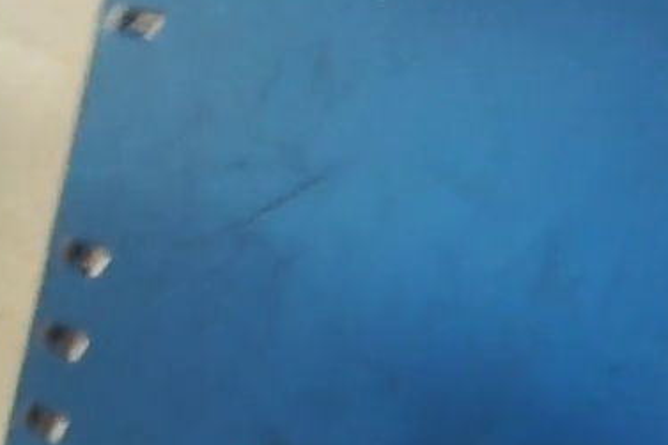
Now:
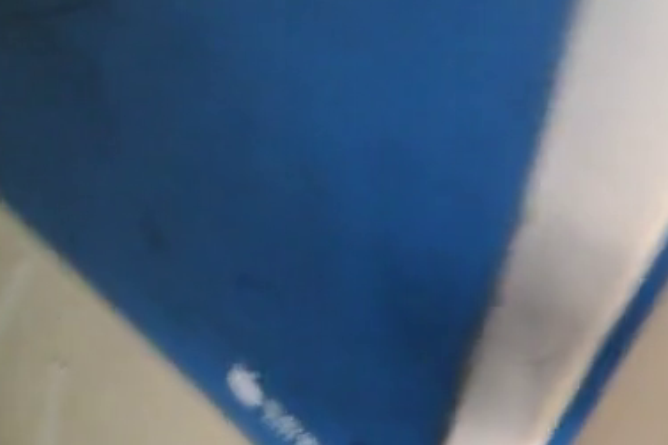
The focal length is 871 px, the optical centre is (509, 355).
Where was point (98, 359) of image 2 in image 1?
out of view
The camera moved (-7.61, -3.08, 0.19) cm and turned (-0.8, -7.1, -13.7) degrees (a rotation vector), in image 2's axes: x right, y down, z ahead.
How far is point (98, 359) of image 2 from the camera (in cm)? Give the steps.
In image 1: out of view, so can't triangulate
Depth by eye ~ 37.1 cm
